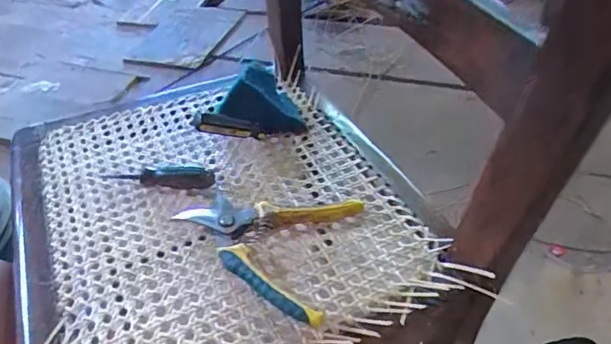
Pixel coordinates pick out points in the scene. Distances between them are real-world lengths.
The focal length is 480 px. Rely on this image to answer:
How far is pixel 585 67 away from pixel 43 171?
0.563 m

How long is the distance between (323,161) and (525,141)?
253 millimetres

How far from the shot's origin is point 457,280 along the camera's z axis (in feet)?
1.351

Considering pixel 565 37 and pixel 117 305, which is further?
pixel 117 305

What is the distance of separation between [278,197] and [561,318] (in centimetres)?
61.5

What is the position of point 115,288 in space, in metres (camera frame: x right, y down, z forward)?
(-0.177, 0.109, 0.445)

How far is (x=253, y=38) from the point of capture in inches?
59.65

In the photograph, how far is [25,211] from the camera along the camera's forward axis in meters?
0.520

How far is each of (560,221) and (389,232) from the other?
0.616 m

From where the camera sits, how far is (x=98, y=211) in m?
0.518

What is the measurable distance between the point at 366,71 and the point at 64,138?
97.0cm

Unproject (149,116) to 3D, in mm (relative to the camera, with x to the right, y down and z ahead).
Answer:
(-205, -73, 625)

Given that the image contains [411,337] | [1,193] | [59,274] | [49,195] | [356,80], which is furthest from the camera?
[356,80]

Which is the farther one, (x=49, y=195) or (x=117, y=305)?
(x=49, y=195)

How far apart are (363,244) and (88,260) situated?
0.271 m

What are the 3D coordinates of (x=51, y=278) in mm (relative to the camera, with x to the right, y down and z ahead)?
(-245, 103, 459)

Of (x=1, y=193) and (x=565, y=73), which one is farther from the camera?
(x=1, y=193)

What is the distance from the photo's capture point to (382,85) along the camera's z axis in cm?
128.5

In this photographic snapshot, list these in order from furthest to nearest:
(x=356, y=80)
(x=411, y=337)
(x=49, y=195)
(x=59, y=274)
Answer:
(x=356, y=80) > (x=49, y=195) > (x=59, y=274) > (x=411, y=337)

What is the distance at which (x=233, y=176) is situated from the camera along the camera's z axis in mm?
537

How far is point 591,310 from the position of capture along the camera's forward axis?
0.840 m

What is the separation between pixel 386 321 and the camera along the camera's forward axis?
1.316ft

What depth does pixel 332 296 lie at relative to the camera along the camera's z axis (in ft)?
1.382
